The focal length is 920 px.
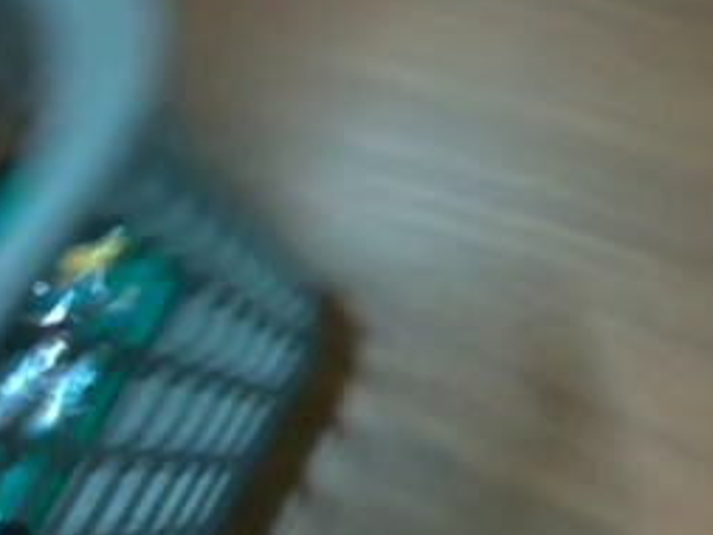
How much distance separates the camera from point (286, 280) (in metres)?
0.457

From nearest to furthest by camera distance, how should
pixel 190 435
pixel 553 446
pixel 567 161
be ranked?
pixel 190 435
pixel 553 446
pixel 567 161

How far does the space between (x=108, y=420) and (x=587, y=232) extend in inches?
10.59

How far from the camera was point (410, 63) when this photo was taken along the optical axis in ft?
1.868

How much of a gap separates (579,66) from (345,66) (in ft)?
0.488

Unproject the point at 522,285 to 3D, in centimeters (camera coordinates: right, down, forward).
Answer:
(9.2, 1.0, 49.9)

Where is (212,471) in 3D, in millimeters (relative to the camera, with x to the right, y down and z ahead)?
(-64, 95, 446)

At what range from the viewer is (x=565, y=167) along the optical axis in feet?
1.679

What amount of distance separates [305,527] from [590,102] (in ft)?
0.935

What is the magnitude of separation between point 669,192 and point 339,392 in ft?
0.701

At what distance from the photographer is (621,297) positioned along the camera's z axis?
0.477 m

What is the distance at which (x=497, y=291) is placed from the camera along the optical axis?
19.82 inches

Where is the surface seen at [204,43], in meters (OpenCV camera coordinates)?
(-0.097, -0.148, 0.628)

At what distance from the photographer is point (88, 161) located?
0.868 ft

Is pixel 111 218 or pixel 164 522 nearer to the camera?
pixel 111 218

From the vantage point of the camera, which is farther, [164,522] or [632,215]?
[632,215]

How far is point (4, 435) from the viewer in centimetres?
30.4

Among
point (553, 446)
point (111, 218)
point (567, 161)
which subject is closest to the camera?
point (111, 218)

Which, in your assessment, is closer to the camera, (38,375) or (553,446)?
(38,375)

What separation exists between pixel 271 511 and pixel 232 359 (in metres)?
0.127

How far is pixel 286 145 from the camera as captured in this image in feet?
1.908

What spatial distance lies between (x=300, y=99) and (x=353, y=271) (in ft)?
0.405

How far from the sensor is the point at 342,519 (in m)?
0.496
